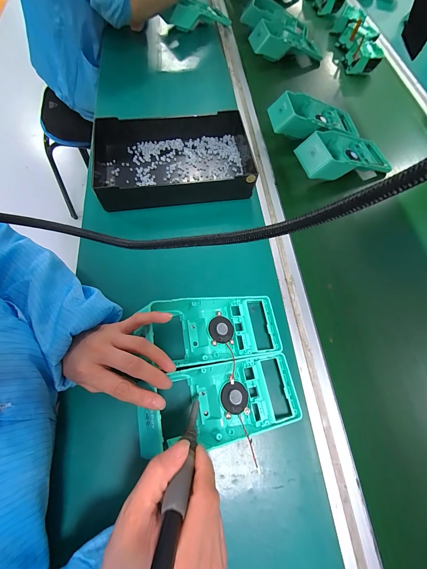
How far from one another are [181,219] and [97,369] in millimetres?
266

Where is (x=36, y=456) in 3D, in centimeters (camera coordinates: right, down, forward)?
(-15.1, 14.7, 20.6)

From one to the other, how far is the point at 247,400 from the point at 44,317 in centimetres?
25.4

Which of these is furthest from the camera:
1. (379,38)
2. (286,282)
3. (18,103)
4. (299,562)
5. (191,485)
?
(18,103)

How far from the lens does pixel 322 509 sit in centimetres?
27.1

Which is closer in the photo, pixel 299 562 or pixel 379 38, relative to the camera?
pixel 299 562

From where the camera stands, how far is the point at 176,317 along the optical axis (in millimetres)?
340

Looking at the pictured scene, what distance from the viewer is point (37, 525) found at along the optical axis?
198 millimetres

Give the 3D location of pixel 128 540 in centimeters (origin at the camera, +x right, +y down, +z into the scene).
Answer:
(-5.7, 17.3, 16.5)

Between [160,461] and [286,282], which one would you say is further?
[286,282]

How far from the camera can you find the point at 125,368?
0.773ft

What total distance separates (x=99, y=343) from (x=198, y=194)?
0.905ft

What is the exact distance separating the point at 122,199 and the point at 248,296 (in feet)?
0.863

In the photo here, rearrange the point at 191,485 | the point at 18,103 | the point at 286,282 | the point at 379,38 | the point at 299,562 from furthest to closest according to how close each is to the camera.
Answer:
the point at 18,103
the point at 379,38
the point at 286,282
the point at 299,562
the point at 191,485

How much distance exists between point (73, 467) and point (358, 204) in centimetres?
37.2

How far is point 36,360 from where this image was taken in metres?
0.236

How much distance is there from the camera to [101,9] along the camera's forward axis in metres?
0.476

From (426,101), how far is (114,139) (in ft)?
2.437

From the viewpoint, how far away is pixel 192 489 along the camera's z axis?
0.174 m

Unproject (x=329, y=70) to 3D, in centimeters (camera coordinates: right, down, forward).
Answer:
(30.9, -57.2, 64.2)

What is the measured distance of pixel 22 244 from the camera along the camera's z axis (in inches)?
12.42

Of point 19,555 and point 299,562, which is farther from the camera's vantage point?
point 299,562

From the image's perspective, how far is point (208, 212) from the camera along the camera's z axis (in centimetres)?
41.5
